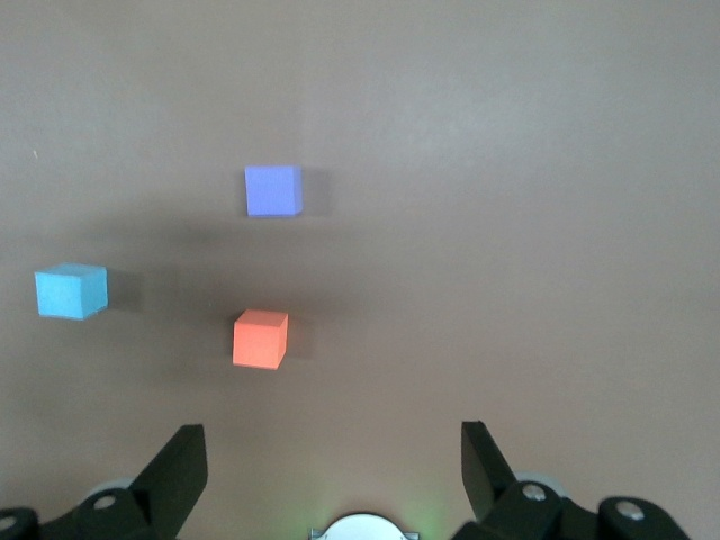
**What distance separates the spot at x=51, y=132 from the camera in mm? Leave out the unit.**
585

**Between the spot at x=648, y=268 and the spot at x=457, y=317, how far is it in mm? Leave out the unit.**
271

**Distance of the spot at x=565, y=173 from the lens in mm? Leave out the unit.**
572

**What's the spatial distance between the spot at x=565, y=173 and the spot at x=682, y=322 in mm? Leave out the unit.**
280

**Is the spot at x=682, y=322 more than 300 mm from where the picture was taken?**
Yep

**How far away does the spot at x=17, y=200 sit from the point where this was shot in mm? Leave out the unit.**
611

